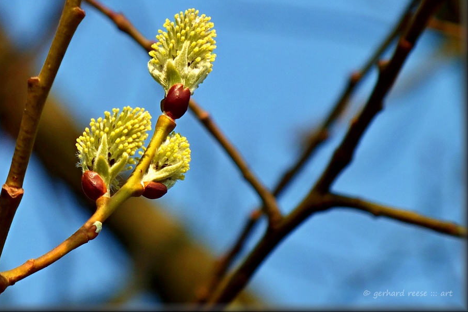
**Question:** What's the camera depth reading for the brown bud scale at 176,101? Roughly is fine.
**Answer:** roughly 22 cm

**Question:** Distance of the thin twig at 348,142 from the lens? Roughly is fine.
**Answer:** roughly 29 cm

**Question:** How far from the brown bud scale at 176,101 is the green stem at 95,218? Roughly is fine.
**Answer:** roughly 4 cm

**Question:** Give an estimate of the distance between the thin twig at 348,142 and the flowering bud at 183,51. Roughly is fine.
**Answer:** roughly 9 cm

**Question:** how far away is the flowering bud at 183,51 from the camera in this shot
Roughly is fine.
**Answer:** roughly 22 cm

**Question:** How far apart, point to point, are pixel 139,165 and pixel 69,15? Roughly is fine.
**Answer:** roughly 4 cm

